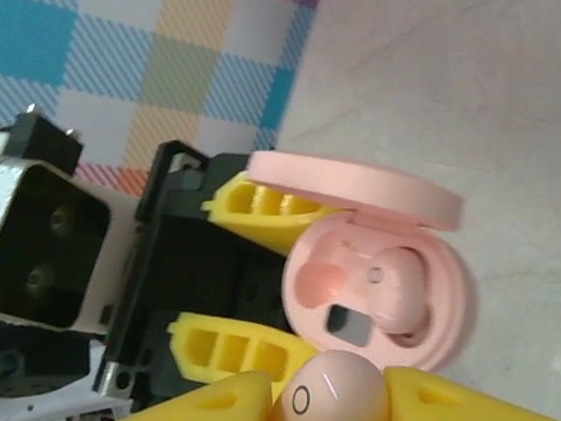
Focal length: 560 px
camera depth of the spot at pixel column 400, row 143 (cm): 53
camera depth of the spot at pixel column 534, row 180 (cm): 40
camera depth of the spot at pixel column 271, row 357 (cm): 17
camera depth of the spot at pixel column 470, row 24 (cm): 47
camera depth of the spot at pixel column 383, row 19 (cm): 56
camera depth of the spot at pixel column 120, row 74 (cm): 67
